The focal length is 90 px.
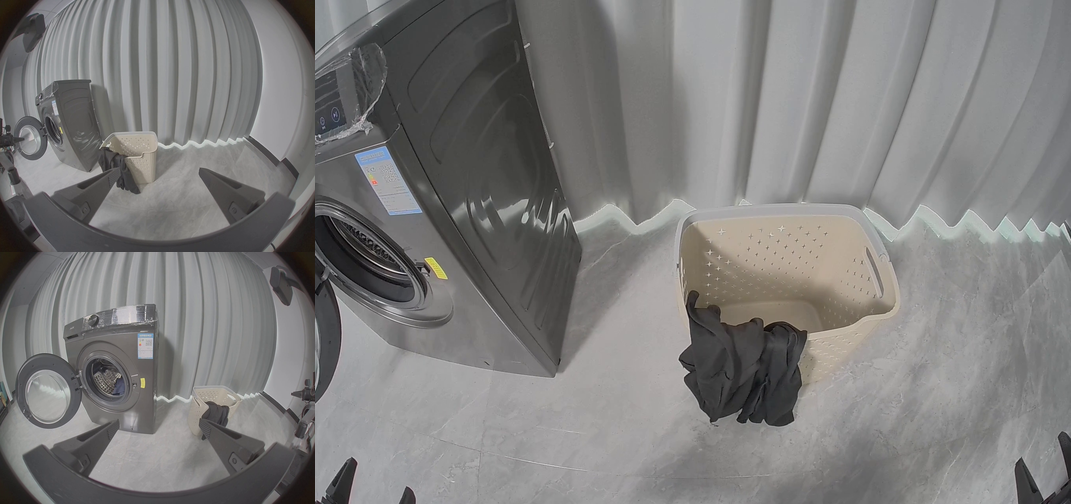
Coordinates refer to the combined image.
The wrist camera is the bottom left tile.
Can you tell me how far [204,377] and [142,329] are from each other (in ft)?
3.005

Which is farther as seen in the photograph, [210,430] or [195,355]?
[195,355]

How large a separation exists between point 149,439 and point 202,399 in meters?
0.577

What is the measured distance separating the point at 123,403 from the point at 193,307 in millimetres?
1060

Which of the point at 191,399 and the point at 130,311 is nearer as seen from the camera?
the point at 130,311

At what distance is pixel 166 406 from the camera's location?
94.9cm

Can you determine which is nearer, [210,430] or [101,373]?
[210,430]

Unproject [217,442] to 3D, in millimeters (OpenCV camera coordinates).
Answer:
(57, 61, 57)

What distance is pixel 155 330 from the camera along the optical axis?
32.4 cm

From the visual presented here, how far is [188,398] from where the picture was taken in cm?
105.4

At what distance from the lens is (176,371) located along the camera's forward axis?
95.2cm

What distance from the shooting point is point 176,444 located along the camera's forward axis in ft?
1.778

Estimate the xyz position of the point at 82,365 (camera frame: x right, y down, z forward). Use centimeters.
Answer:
(-45.6, -7.2, 41.5)

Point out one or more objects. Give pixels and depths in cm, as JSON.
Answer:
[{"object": "drum", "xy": [108, 380], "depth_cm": 75.0}]

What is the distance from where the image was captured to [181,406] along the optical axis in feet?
3.113

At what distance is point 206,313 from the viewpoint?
2.274ft

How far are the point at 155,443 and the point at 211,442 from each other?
65.5cm

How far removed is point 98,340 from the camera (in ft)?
1.124
